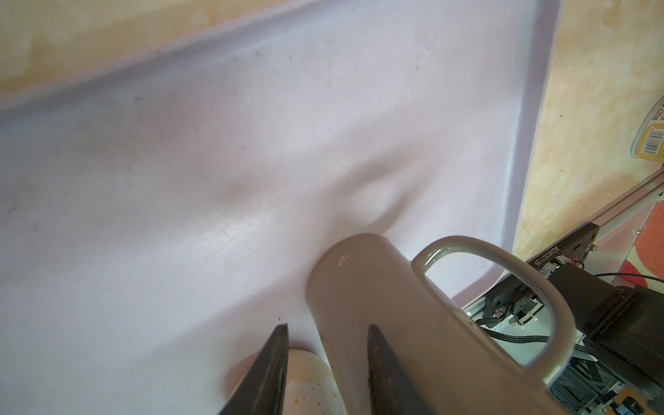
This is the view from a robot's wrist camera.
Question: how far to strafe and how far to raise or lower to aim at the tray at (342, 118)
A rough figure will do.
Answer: right by 0 in and up by 3 in

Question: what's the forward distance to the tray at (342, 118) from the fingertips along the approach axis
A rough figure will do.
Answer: 3 in

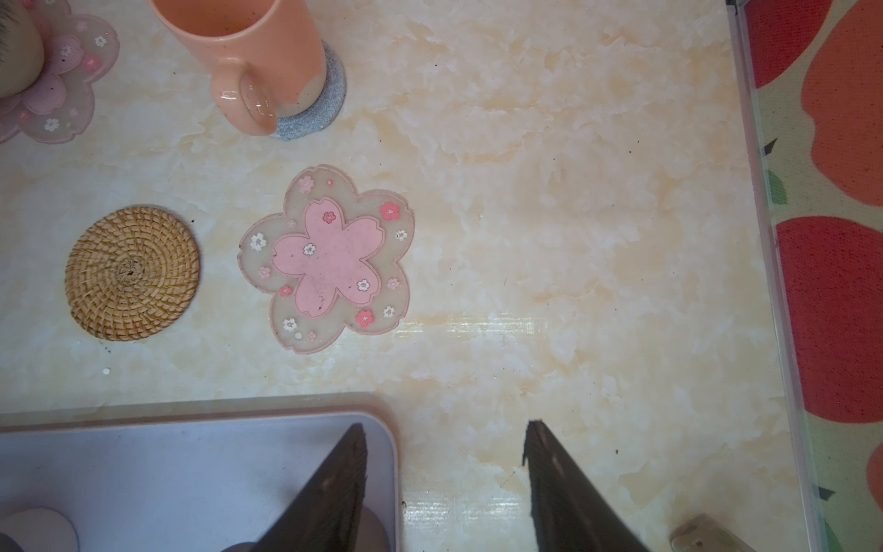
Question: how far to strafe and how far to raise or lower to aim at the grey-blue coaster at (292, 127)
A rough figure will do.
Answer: left by 5 in and up by 3 in

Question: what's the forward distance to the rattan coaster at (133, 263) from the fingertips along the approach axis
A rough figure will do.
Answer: 7 in

